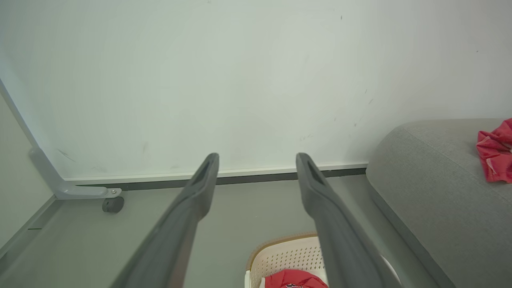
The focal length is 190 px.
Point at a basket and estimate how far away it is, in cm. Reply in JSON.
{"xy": [292, 252], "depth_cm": 46.9}
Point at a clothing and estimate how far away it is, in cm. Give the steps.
Location: (290, 278)
Edges: (264, 278), (320, 278)
Apparent size = 320 − 264 = 56 px
True size ≈ 14.5 cm
Depth = focal length × true size ÷ apparent size = 190 × 14.5 ÷ 56 = 49.2 cm
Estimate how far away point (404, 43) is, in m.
0.563
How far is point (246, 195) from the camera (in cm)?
72.7
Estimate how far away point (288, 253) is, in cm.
46.4
